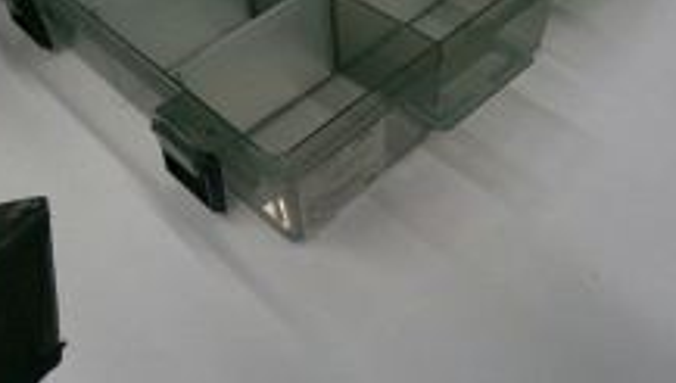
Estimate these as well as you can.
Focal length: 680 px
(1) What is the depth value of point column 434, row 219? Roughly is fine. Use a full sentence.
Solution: Relative to the camera, point column 434, row 219 sits at a depth of 21 cm.
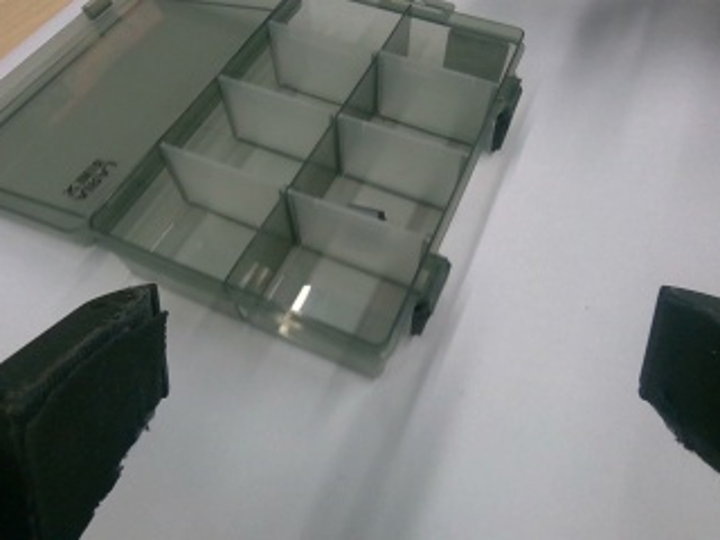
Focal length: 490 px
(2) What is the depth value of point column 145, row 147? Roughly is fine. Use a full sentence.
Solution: Relative to the camera, point column 145, row 147 sits at a depth of 26 cm.
